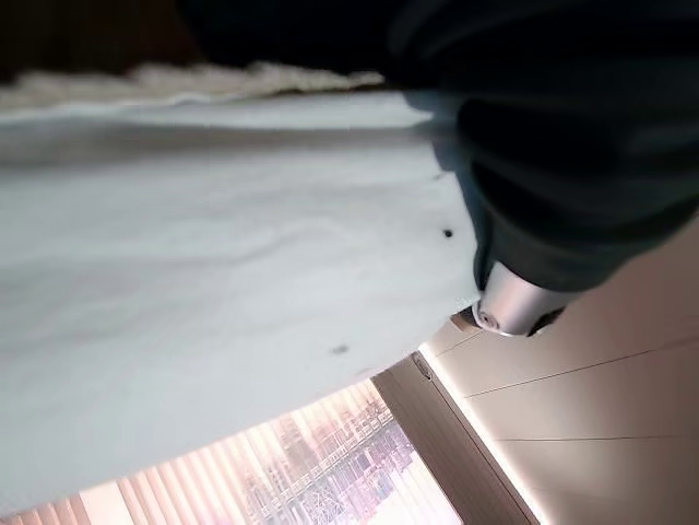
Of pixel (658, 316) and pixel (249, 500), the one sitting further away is pixel (249, 500).
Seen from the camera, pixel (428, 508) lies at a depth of 1.73 m.
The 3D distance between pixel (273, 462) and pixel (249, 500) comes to 0.18 m.
